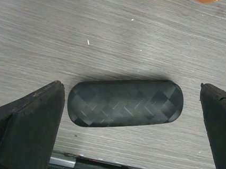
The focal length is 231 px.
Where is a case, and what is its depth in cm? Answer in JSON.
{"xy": [125, 103], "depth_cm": 30.4}
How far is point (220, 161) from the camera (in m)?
0.114
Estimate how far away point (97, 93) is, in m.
0.304
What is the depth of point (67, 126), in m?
0.337
